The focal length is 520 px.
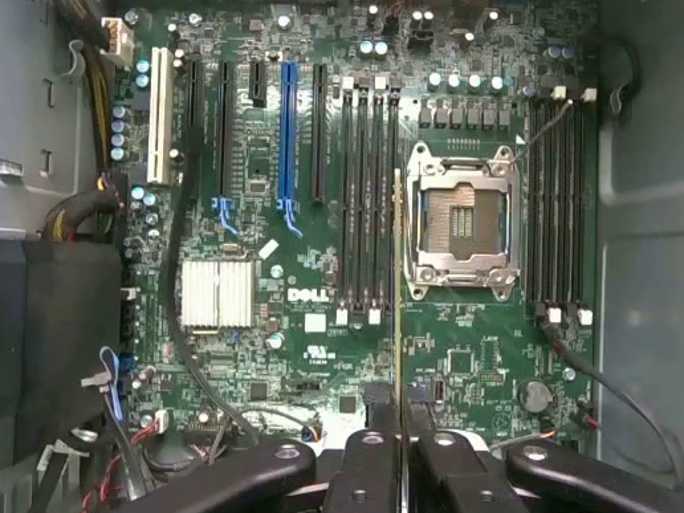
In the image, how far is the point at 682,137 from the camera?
26.3 centimetres

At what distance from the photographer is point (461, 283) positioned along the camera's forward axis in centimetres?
34.2

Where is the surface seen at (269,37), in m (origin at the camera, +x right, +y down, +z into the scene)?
(-0.048, -0.147, 0.347)

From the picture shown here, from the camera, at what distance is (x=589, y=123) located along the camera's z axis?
344mm

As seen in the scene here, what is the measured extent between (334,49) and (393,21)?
43 millimetres

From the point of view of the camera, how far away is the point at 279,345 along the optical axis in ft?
1.138

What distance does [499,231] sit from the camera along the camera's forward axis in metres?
0.344

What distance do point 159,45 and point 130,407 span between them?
241 millimetres

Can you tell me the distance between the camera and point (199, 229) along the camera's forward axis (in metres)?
0.349

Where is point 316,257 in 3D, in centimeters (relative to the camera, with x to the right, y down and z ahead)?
(-1.7, 0.1, 34.8)

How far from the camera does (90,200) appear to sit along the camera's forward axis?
284 mm

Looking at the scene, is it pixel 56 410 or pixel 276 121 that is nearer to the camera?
pixel 56 410

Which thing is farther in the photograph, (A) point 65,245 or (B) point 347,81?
(B) point 347,81

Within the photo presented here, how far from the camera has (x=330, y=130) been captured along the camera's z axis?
34.6 centimetres

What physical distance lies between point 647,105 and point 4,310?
349 millimetres

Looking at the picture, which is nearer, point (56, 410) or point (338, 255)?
point (56, 410)

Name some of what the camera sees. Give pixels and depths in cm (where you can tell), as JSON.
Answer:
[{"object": "processor socket", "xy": [463, 215], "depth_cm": 34.5}, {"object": "ram", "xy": [399, 304]}]

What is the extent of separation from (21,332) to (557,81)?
1.115 feet
